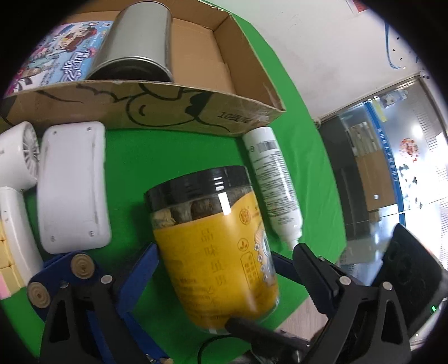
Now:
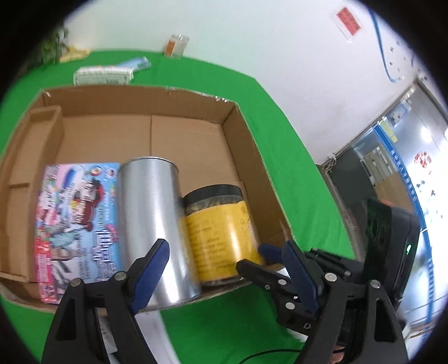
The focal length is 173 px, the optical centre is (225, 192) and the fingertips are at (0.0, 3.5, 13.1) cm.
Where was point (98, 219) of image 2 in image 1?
[82, 45]
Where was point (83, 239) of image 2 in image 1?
[60, 57]
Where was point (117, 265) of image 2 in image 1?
[84, 71]
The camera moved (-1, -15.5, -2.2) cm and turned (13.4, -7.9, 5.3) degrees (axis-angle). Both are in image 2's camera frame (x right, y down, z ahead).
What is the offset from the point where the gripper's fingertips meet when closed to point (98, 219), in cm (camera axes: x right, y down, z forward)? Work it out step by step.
Same point in image 1: (82, 45)
Lens distortion: too large to triangulate
Depth by eye ≈ 15.9 cm
Right of the camera ≈ -14.8 cm
Down from the camera ≈ 3.1 cm
From the fingertips = (right, down, depth) − fingertips = (-14.8, 3.1, 15.9) − (0.0, 3.5, 13.1) = (-14.8, -0.4, 2.8) cm
Would closing now pinch that exact spot? no
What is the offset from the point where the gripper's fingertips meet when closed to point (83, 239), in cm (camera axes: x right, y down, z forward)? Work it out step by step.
Same point in image 1: (60, 57)
Lens distortion: too large to triangulate
Depth by eye ≈ 13.9 cm
Right of the camera ≈ -15.9 cm
Down from the camera ≈ 5.2 cm
From the fingertips = (right, down, depth) − fingertips = (-15.9, 5.2, 13.9) − (0.0, 3.5, 13.1) = (-15.9, 1.7, 0.8) cm
Would closing now pinch that exact spot? no
